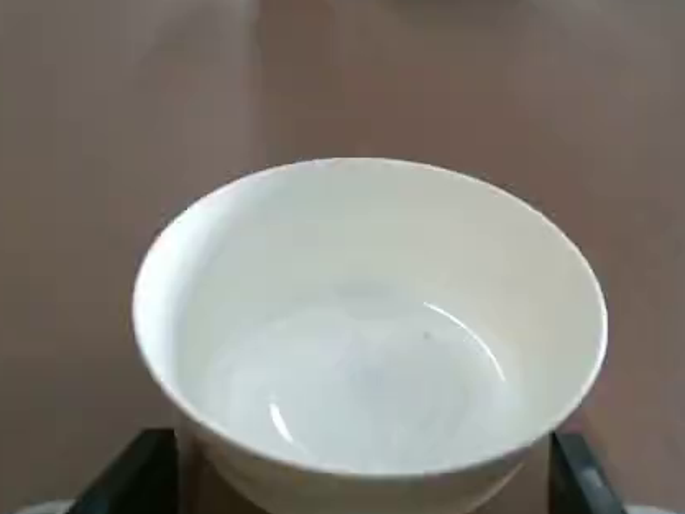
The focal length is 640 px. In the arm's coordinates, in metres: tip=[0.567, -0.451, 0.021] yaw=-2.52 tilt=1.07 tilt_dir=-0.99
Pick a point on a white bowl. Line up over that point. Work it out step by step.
White bowl: pixel (368, 339)
Spot straight below the gripper: (364, 467)
Offset right in the picture ≈ -0.001 m
Offset up in the picture ≈ 0.040 m
Picture right, in the arm's axes = (cos(yaw), sin(yaw)) = (cos(-2.52), sin(-2.52)) = (-0.813, -0.582)
Picture up, in the arm's axes = (-sin(yaw), cos(yaw)) = (0.582, -0.813)
Move = offset right · picture right + offset up · picture up = -0.001 · (-0.813, -0.582) + 0.040 · (0.582, -0.813) = (0.024, -0.032) m
New position = tip + move = (0.567, -0.451) + (0.024, -0.032) = (0.591, -0.483) m
Distance to move = √(0.024² + (-0.032)²) = 0.040 m
Already lined up (within 0.02 m)? 0.040 ≥ 0.02, so no
